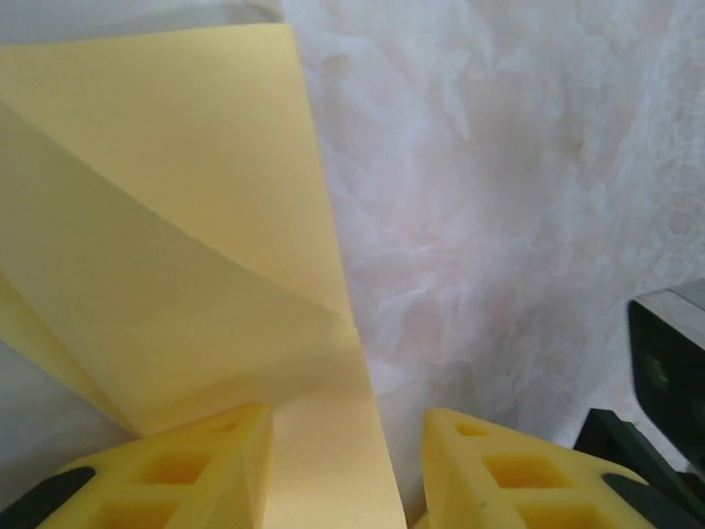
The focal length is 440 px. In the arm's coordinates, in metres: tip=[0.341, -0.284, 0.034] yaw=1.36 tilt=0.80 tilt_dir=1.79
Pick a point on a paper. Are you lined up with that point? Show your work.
Paper: pixel (165, 220)
Going straight down, the gripper lands at: (305, 402)
Gap right in the image ≈ -0.031 m
Gap up in the image ≈ 0.044 m
Image right, in the arm's axes = (cos(yaw), sin(yaw)) = (cos(1.36), sin(1.36)) = (0.209, 0.978)
Image up, in the arm's axes = (-sin(yaw), cos(yaw)) = (-0.978, 0.209)
Move = gap right × image right + gap up × image up = -0.031 × (0.209, 0.978) + 0.044 × (-0.978, 0.209) = (-0.050, -0.021) m
Target = tip + move = (0.341, -0.284) + (-0.050, -0.021) = (0.291, -0.305) m
Length of the move = √((-0.050)² + (-0.021)²) = 0.054 m
Lined up (within 0.02 m)? 0.054 ≥ 0.02, so no
